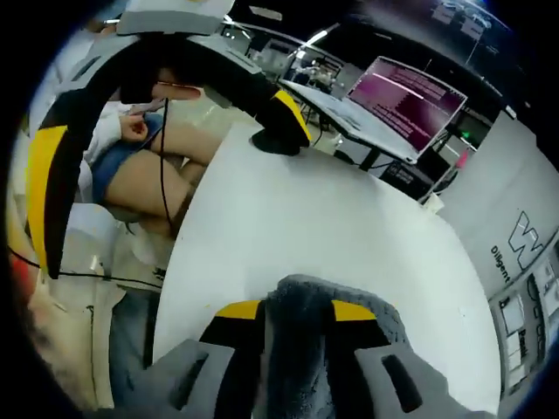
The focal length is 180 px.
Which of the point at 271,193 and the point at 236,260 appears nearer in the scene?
the point at 236,260

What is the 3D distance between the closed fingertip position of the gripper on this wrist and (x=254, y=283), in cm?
5.3

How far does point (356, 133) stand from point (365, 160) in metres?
0.363

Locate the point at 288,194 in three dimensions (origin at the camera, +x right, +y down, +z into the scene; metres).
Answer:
(0.000, -0.034, 0.273)

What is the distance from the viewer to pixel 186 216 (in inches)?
6.80

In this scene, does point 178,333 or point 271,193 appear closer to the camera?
point 178,333

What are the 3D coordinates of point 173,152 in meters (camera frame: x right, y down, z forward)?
(-0.413, -0.233, 0.537)

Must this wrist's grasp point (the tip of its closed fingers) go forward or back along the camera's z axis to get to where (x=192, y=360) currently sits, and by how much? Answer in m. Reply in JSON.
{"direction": "back", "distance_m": 0.080}

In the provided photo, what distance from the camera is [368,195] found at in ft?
1.341

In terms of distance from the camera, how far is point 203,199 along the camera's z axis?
7.77 inches

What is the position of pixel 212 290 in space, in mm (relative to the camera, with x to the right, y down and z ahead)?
(-64, 61, 138)

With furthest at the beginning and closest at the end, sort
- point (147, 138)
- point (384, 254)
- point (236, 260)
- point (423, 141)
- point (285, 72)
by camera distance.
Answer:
point (285, 72), point (147, 138), point (423, 141), point (384, 254), point (236, 260)

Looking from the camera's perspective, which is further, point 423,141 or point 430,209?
point 430,209

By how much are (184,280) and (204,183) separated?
12.9 centimetres

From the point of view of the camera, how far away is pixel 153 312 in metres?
0.208

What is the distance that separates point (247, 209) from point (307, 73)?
4176 millimetres

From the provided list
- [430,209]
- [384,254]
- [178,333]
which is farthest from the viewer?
[430,209]

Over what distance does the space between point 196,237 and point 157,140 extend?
0.528m

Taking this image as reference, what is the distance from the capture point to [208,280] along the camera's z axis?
141 mm

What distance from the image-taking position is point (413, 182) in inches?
78.75

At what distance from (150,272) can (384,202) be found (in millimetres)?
964

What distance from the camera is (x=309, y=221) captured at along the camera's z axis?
0.824 feet

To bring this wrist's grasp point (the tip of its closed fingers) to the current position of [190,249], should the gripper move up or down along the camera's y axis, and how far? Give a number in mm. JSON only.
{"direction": "up", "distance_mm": 26}

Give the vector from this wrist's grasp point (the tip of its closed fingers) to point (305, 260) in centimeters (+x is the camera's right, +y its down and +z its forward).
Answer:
(0.7, -0.7, 7.5)

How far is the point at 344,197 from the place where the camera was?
1.127 ft

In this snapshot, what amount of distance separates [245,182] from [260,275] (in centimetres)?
13.6

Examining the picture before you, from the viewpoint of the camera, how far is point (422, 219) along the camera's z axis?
516 mm
